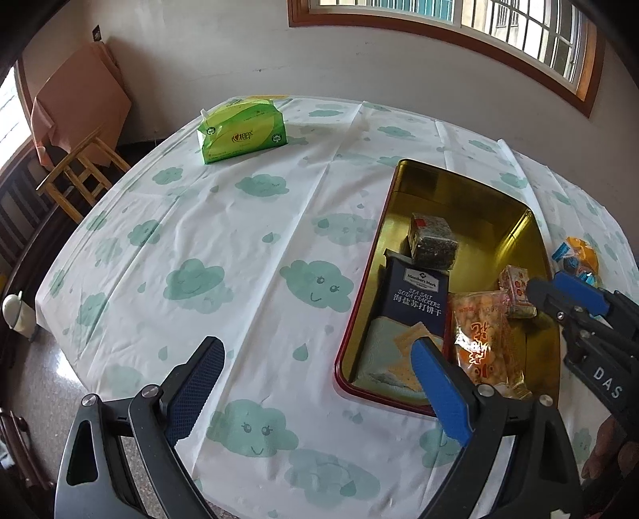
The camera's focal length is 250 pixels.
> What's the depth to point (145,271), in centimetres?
I'd estimate 22.3cm.
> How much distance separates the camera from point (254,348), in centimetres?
Close to 18.1cm.
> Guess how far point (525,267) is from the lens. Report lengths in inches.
Its depth is about 7.9in.
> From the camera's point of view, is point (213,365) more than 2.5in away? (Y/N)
Y
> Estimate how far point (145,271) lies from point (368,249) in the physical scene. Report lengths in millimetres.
The distance is about 239mm.
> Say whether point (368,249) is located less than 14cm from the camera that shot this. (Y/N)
N
